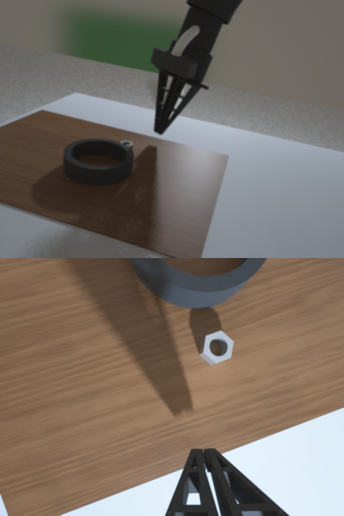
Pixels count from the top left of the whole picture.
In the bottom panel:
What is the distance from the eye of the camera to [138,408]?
0.433 ft

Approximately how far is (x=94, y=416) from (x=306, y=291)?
0.180 meters

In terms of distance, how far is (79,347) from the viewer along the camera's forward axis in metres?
0.127

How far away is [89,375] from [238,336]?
0.107m

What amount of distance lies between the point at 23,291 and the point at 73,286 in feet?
0.099

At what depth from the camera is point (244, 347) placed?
0.142 metres

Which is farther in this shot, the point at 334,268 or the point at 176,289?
the point at 334,268

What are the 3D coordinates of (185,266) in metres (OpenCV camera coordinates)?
(0.010, -0.084, 0.137)

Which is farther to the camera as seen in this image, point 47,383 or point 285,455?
point 285,455

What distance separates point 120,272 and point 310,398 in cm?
16.5

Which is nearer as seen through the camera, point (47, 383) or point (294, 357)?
point (47, 383)

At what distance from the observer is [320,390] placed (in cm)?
15.0

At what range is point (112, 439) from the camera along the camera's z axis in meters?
0.130

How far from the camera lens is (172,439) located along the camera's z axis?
13.5 cm

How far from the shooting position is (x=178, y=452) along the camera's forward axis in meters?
0.135

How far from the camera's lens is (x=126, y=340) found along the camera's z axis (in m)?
0.131

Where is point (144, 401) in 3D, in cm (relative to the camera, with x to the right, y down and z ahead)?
(-1.9, 1.0, 13.2)
